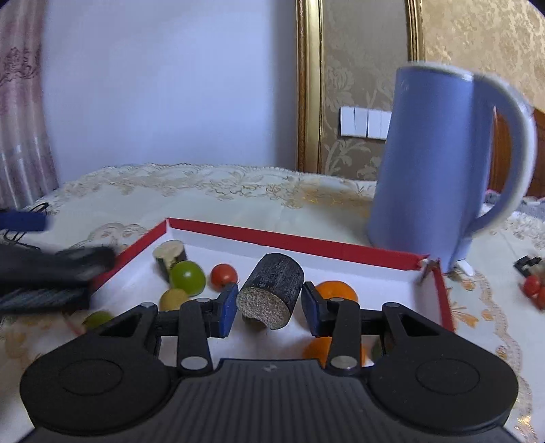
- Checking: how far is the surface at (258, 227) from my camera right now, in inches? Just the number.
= 14.0
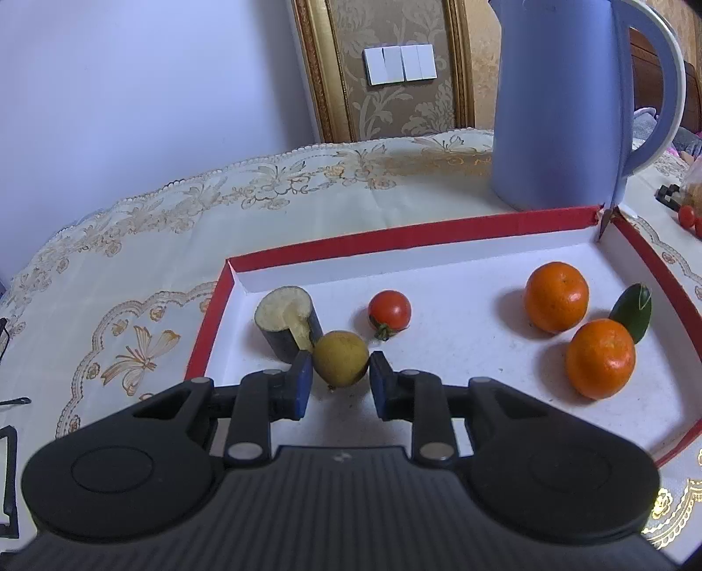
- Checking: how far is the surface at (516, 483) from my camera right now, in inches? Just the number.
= 1.8
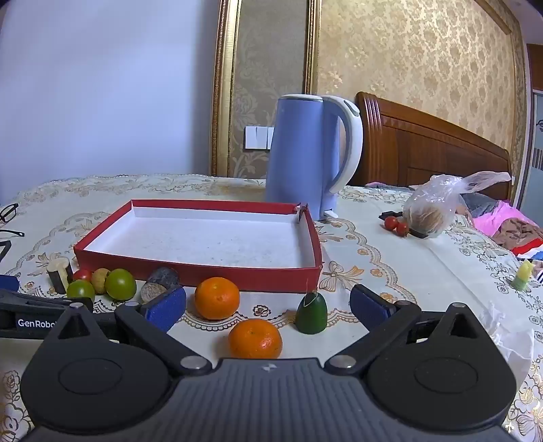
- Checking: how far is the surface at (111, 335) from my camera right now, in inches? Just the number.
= 3.1
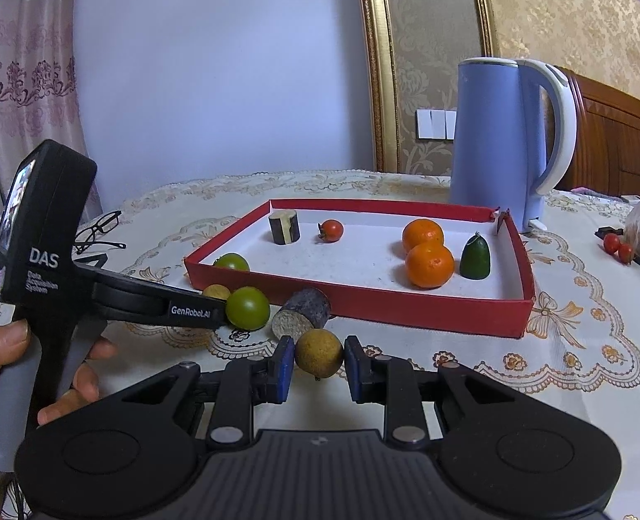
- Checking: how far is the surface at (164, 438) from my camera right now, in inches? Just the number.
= 2.0
